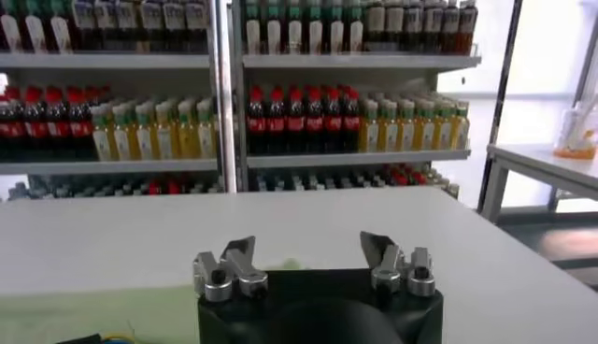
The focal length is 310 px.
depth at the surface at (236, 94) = 105.8 cm
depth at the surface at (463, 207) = 57.0 cm
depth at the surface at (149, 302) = 33.4 cm
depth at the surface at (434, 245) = 44.9 cm
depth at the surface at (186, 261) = 40.9 cm
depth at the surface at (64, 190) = 120.3 cm
